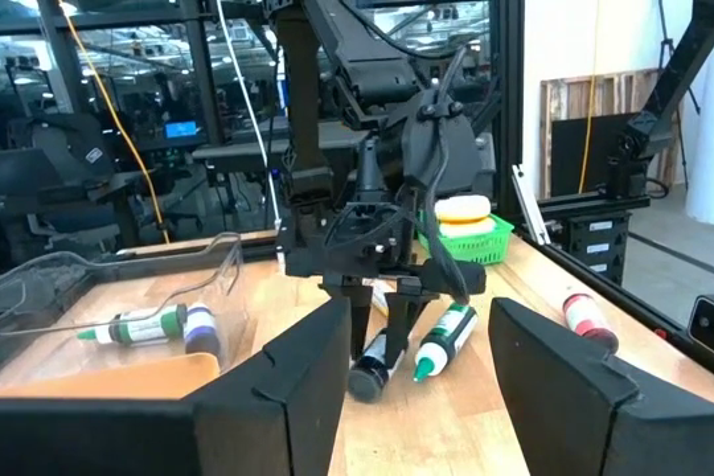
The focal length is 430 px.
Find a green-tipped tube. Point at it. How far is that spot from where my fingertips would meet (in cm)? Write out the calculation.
Where the fingertips would meet: at (419, 317), depth ~ 11.0 cm
Green-tipped tube: at (439, 341), depth ~ 40.7 cm
Forward = object depth - fingertip depth = 40.7 - 11.0 = 29.7 cm
Right of the fingertips ~ 4.7 cm
Down from the fingertips ~ 7.5 cm
Distance = sqrt(forward**2 + right**2 + down**2) = sqrt(29.7**2 + 4.7**2 + 7.5**2) = 31.0 cm
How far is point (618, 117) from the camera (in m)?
3.249
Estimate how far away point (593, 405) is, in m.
0.063
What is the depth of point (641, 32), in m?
3.064
